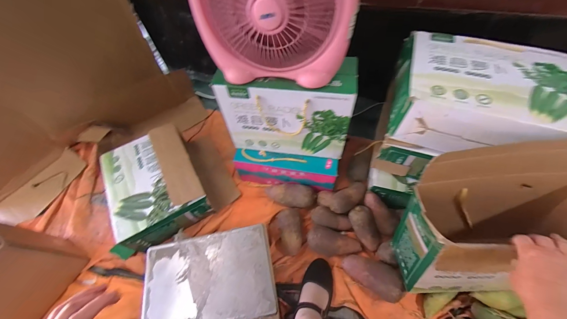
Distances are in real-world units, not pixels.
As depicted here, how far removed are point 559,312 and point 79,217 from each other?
1226mm

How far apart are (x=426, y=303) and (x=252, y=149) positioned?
2.195ft

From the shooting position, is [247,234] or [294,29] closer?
[294,29]

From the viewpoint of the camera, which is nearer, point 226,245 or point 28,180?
point 226,245

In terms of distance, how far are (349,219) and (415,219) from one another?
0.240 meters

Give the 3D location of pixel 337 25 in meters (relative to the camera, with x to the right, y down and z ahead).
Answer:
(0.105, -0.260, 0.471)

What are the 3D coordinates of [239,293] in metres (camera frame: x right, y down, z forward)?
(-0.113, 0.346, 0.626)

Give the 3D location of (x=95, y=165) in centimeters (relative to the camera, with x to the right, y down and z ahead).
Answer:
(-75.6, 2.6, 97.5)

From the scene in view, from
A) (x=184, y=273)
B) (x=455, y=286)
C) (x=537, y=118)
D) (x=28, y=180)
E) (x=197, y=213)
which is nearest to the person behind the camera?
(x=537, y=118)

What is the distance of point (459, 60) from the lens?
559 mm

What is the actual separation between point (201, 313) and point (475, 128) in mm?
757

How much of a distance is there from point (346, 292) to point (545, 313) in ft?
1.480

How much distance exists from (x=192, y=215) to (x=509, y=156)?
2.668 feet

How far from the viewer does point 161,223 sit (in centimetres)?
72.1

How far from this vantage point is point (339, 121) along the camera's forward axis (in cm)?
64.1

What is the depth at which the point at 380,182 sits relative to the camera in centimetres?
72.8

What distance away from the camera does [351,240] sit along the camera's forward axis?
0.716 m

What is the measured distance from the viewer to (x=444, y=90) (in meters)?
0.506

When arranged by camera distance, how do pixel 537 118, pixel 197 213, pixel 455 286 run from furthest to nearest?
1. pixel 197 213
2. pixel 455 286
3. pixel 537 118

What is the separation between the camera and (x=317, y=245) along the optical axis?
2.357ft

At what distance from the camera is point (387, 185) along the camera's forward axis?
727 millimetres

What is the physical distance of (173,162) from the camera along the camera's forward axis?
76.5 centimetres

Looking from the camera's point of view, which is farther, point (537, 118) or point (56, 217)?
point (56, 217)
